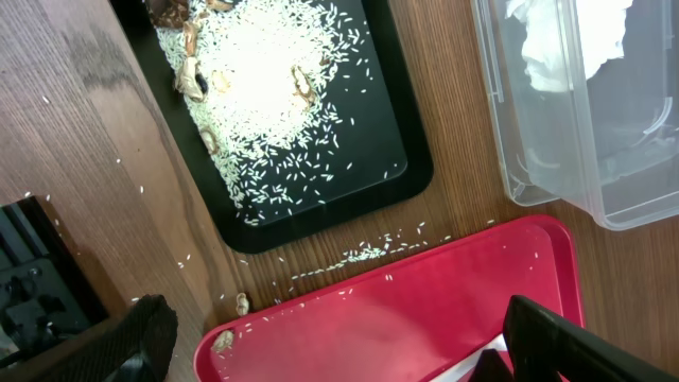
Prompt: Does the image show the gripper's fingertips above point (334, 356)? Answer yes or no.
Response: Yes.

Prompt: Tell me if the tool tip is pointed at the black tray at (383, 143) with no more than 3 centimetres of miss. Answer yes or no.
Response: no

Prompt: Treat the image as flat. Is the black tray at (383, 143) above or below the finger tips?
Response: The black tray at (383, 143) appears above the finger tips in the image.

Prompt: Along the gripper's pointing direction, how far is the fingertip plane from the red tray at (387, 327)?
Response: Something like 199 millimetres.

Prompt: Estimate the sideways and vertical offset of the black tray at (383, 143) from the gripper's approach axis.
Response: You'd move 40 millimetres to the right and 28 millimetres down.

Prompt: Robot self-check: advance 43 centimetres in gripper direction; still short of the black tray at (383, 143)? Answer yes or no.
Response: no

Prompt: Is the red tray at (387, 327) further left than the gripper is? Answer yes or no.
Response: no

